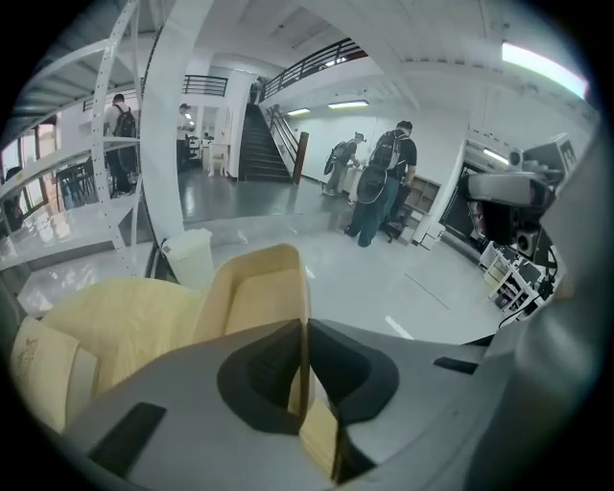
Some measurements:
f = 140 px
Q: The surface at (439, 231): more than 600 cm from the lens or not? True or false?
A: False
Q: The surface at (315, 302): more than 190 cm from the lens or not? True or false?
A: False
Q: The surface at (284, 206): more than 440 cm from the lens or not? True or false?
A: False
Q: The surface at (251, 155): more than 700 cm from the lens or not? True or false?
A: False
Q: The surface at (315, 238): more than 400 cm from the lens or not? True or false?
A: False
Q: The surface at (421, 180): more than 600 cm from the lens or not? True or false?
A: False
